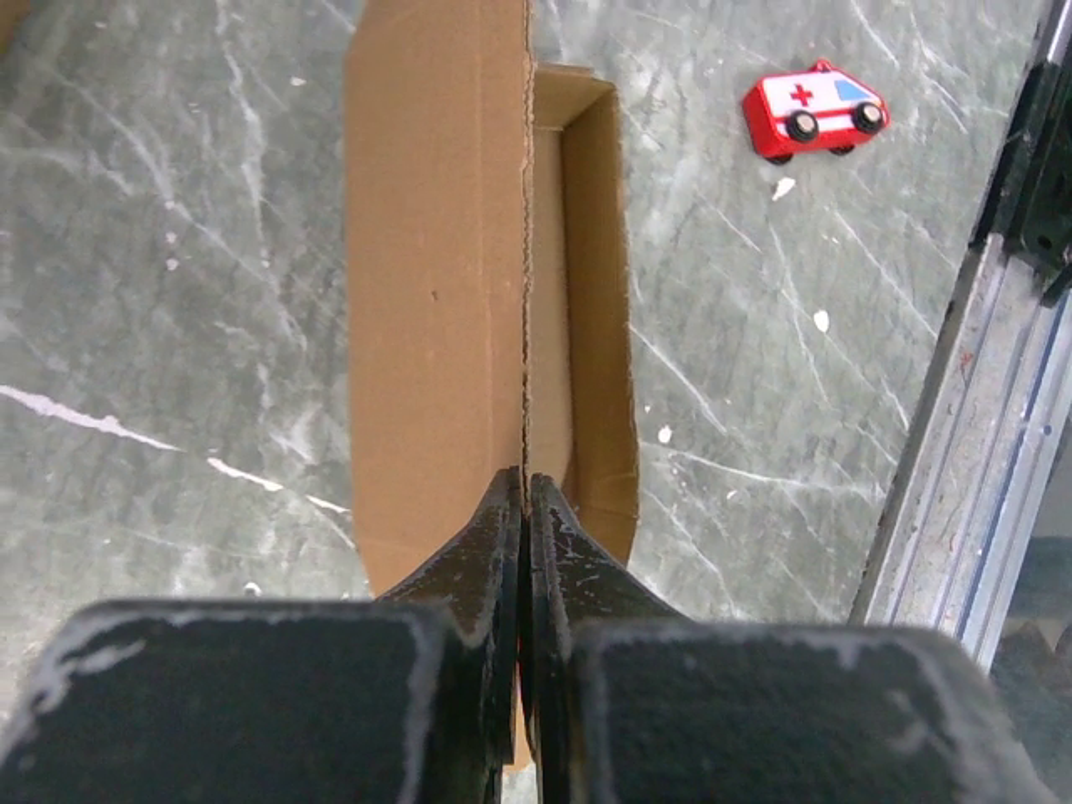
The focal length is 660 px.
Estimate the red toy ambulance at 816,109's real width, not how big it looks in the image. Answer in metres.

Maybe 0.039 m.

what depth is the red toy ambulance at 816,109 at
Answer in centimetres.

Looks like 31.8 cm.

